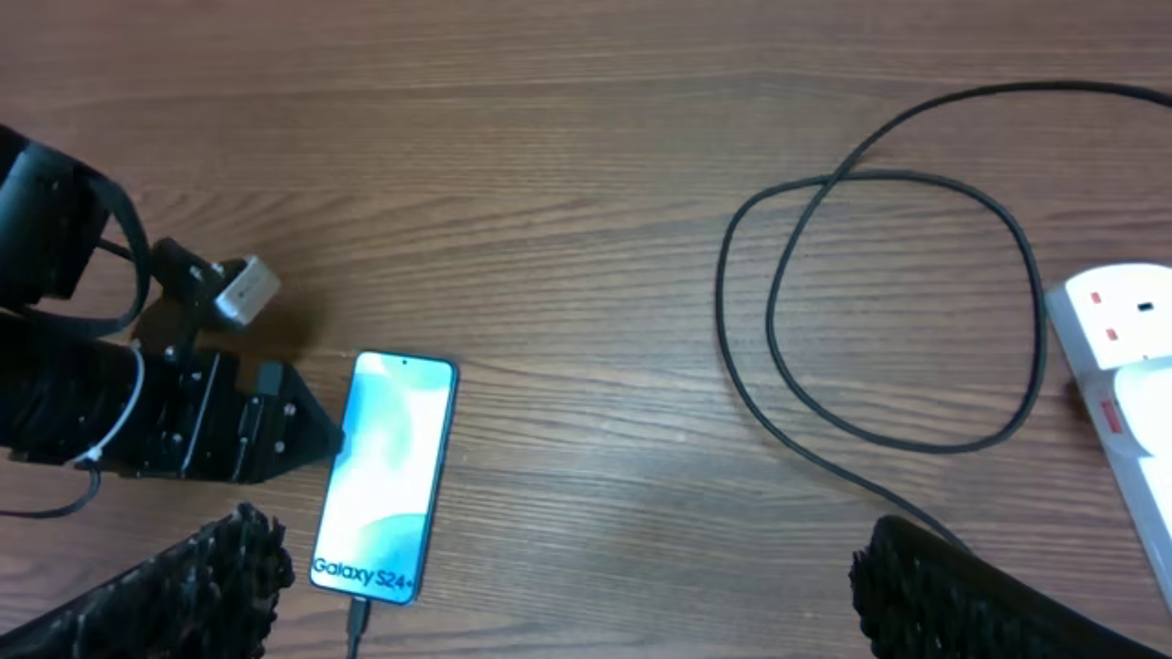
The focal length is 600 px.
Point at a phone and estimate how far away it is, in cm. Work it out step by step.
Location: (396, 421)
Endpoints: (360, 596), (408, 356)
Size in pixels = √((408 − 360)² + (596 − 356)²) = 245 px
Actual size ≈ 15.8 cm
Distance from the camera = focal length × actual size ÷ size in pixels = 600 × 15.8 ÷ 245 = 38.7 cm
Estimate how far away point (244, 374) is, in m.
0.329
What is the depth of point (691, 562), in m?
0.363
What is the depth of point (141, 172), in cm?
48.5
